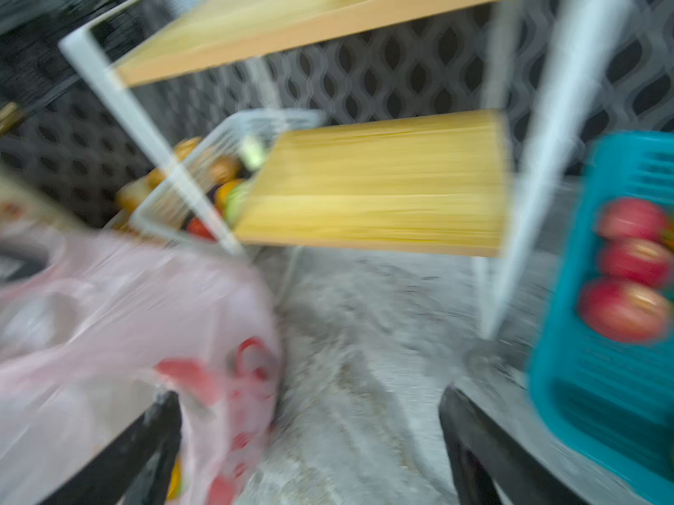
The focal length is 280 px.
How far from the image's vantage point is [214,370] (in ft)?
0.777

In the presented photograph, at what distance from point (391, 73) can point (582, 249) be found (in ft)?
1.215

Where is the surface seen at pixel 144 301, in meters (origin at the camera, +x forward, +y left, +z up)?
(0.215, 0.156, -0.037)

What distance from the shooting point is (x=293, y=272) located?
1.553 feet

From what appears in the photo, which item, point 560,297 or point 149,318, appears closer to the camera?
point 149,318

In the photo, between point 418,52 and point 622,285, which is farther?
point 418,52

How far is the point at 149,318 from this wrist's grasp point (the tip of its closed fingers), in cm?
18.1

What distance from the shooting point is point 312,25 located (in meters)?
0.142

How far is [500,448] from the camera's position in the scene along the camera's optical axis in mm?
72

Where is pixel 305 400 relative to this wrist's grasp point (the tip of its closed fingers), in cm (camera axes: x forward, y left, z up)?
(26.0, 3.1, -12.6)

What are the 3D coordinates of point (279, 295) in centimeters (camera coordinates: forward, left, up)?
(45.2, 9.5, -6.4)

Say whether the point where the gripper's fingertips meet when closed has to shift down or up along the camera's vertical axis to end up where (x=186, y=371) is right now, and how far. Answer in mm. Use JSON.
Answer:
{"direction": "down", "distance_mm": 41}

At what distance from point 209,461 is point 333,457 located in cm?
15.2

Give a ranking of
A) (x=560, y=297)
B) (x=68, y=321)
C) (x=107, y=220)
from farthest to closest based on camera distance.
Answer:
(x=107, y=220) → (x=560, y=297) → (x=68, y=321)

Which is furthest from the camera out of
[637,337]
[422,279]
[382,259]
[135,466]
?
[382,259]

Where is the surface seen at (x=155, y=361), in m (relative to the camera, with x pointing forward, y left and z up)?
(0.205, 0.139, -0.078)

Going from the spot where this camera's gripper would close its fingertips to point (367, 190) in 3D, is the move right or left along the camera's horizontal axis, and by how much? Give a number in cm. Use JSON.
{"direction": "right", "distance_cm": 4.1}

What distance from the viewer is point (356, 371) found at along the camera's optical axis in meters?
0.364

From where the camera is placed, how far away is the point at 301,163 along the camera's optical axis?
1.194 ft

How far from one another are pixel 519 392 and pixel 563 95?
28.9 cm

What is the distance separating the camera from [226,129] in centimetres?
63.8

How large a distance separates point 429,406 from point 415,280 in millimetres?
155

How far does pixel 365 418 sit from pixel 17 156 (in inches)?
30.51

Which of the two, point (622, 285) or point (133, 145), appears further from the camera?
point (133, 145)

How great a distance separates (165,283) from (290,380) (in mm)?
212

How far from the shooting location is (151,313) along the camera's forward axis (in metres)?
0.214

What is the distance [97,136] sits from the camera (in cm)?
62.2
